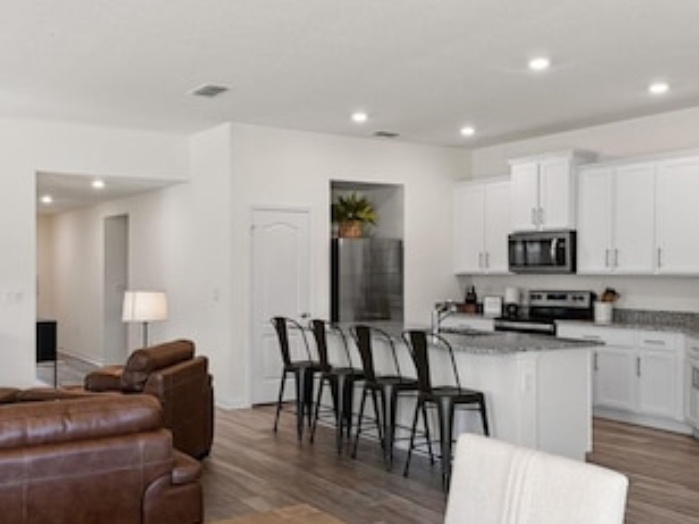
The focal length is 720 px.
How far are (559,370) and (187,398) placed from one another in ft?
8.07

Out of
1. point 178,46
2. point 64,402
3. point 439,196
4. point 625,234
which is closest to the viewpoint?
point 64,402

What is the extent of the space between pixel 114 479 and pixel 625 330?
518cm

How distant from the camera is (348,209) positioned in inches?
314

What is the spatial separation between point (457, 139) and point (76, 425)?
20.5 feet

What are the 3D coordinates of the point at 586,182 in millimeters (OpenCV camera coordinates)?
(2190, -747, 7168)

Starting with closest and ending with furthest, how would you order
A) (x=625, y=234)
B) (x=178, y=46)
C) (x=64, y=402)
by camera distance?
(x=64, y=402) < (x=178, y=46) < (x=625, y=234)

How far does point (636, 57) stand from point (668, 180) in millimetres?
1777

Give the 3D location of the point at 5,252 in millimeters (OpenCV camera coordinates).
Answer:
(-3172, -84, 6261)

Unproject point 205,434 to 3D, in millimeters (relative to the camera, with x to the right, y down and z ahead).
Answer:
(-1042, 1233, 5030)

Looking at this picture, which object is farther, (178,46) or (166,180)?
(166,180)

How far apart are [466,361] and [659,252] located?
8.50 feet

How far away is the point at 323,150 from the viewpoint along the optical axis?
7.53 m

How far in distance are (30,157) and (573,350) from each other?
194 inches

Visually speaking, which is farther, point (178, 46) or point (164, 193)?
point (164, 193)

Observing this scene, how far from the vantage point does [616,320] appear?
23.7 ft

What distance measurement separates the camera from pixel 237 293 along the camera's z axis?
6.83 metres

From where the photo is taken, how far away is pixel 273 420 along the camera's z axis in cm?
642

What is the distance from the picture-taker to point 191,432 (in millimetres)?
4807

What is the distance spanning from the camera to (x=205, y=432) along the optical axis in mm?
5030

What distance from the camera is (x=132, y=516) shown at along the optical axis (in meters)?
2.57

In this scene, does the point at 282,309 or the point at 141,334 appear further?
the point at 141,334

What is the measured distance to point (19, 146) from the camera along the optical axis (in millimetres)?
6358
